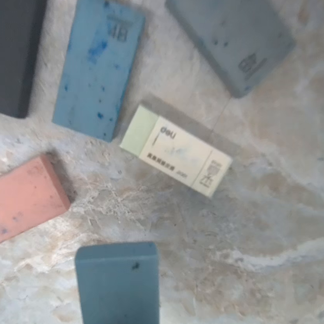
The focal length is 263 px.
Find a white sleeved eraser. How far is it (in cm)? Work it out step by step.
Location: (175, 151)
Edges: (129, 125), (222, 178)
Size in the image = √((222 - 129)² + (178 - 125)²) = 107 px
True size ≈ 4.2 cm
Distance = focal length · true size / size in the image = 263 · 4.2 / 107 = 10.3 cm
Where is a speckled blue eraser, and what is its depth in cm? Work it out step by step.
Location: (98, 66)
Edges: (65, 57), (130, 75)
Size in the image = √((130 - 65)² + (75 - 57)²) = 67 px
True size ≈ 2.5 cm
Distance = focal length · true size / size in the image = 263 · 2.5 / 67 = 9.8 cm
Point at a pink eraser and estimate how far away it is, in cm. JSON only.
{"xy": [11, 201], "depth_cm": 11.1}
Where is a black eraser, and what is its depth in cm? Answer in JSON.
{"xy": [3, 39], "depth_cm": 9.6}
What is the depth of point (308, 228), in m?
0.12
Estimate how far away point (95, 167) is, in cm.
11.7
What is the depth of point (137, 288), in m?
0.08
